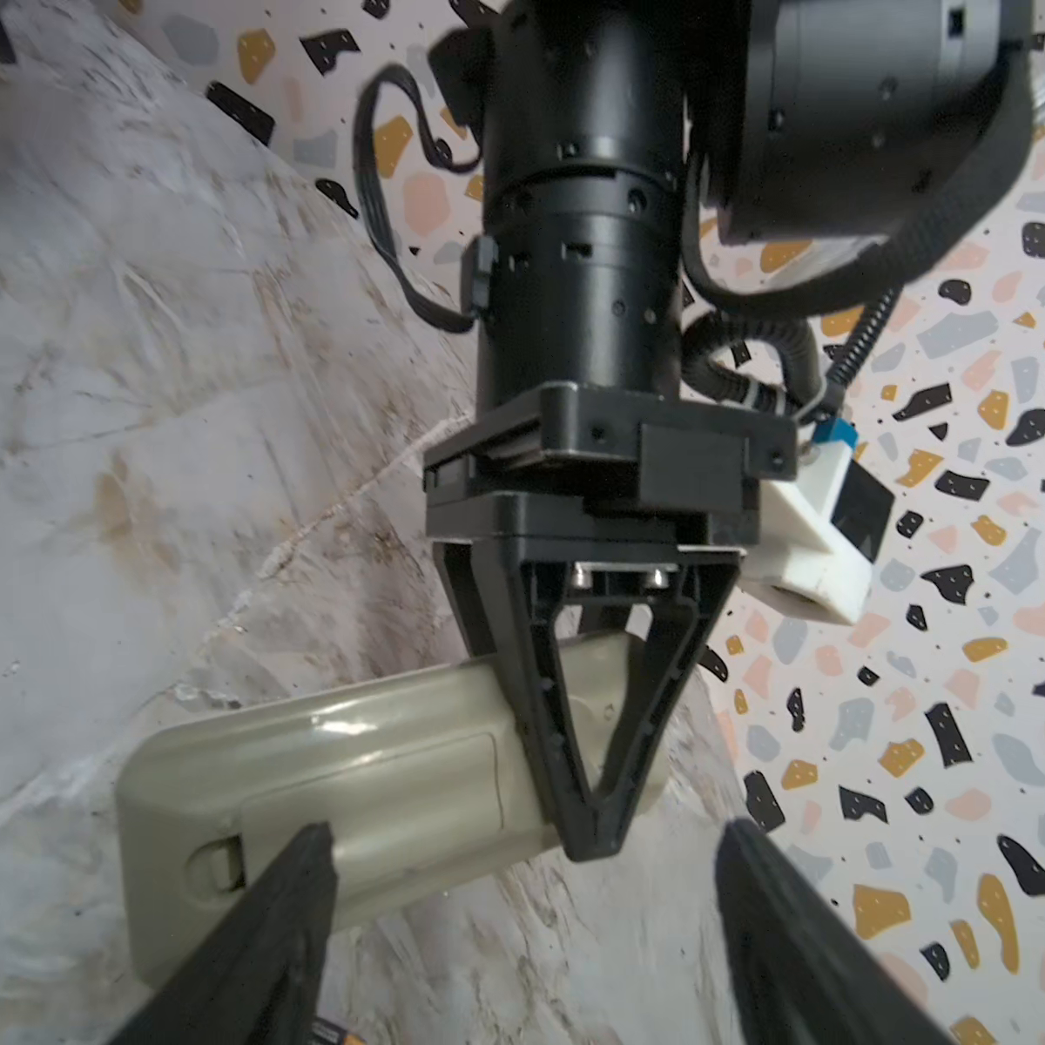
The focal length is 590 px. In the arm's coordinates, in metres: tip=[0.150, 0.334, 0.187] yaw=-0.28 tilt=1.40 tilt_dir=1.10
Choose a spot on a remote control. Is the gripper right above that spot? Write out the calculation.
Remote control: at (358, 778)
Where the gripper would land: (79, 1028)
Offset right in the image ≈ -0.006 m (as if seen from straight overhead; perspective puts the point's pixel right of the landing spot)
Offset up in the image ≈ 0.023 m
Image right, in the arm's axes = (cos(yaw), sin(yaw)) = (cos(-0.28), sin(-0.28)) = (0.961, -0.276)
Image up, in the arm's axes = (-sin(yaw), cos(yaw)) = (0.276, 0.961)
Move = offset right × image right + offset up × image up = -0.006 × (0.961, -0.276) + 0.023 × (0.276, 0.961) = (0.001, 0.024) m
New position = tip + move = (0.150, 0.334) + (0.001, 0.024) = (0.151, 0.358) m
Length of the move = √(0.001² + 0.024²) = 0.024 m
Lined up (within 0.02 m)? 0.024 ≥ 0.02, so no
